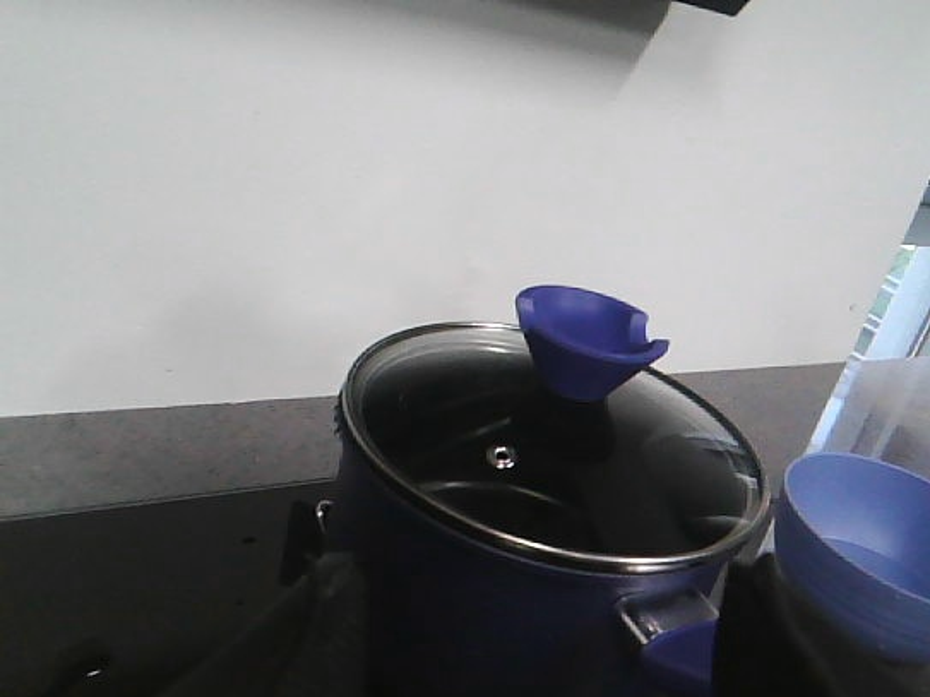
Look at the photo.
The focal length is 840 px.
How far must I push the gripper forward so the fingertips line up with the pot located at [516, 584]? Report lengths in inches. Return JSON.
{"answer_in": 5.0}
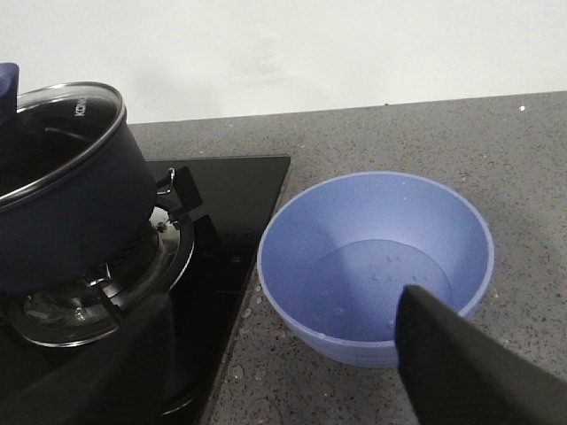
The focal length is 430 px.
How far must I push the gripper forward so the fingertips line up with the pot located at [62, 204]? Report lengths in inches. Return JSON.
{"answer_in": 6.6}
